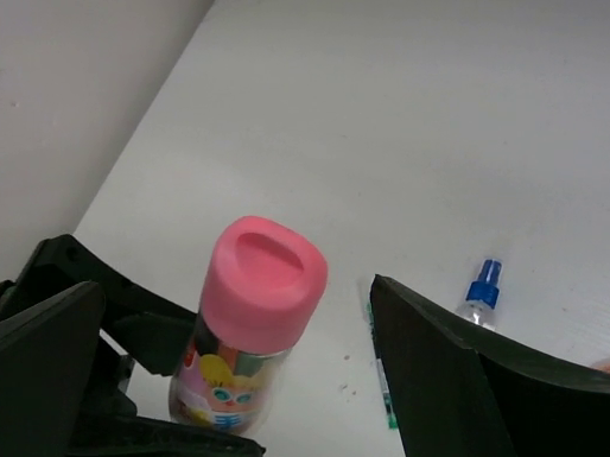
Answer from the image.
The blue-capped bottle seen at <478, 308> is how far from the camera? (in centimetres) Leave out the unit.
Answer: 38
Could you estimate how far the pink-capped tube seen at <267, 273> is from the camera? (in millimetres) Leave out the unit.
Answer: 164
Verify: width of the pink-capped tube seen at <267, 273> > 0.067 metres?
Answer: Nope
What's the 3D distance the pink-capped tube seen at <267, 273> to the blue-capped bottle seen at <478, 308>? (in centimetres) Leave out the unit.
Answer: 28
